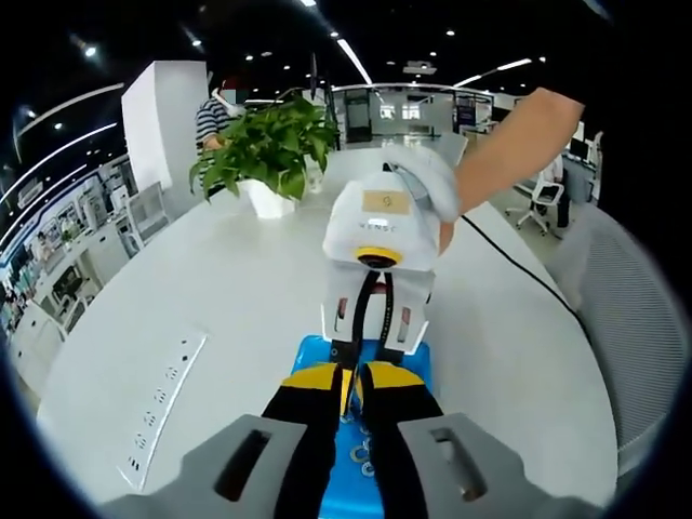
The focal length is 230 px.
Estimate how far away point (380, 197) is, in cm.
11.9
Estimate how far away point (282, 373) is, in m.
0.231
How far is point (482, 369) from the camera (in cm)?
20.4
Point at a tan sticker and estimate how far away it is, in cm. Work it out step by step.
Position in the image: (393, 202)
Endpoints: (363, 201), (409, 203)
Size in the image = sqrt((409 - 363)^2 + (203 - 201)^2) = 46 px
True size: about 2.4 cm
Distance from the camera = focal length * true size / size in the image = 230 * 2.4 / 46 = 12.0 cm
